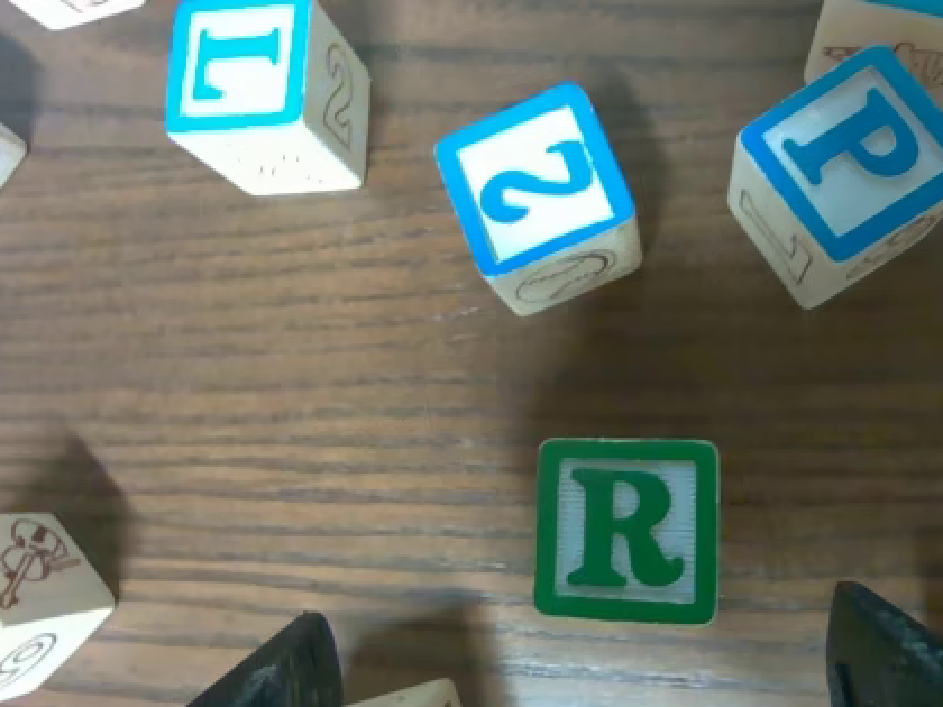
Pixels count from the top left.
**Question:** left or right to line up w/ the green-topped block seen at [625, 490]?
**Answer:** right

**Question:** Give me the in-plane correction for aiming the gripper at the cube seen at [539, 198]. Use inches.
**Answer:** 0.2 inches left, 2.0 inches up

**Question:** How much reach is still needed along the approach axis to get level with the cube seen at [539, 198], in inches?
**Answer:** 2.4 inches

**Question:** Along the approach axis only, how far from the fingertips to the green-topped block seen at [625, 490], in inches?
**Answer:** 1.3 inches

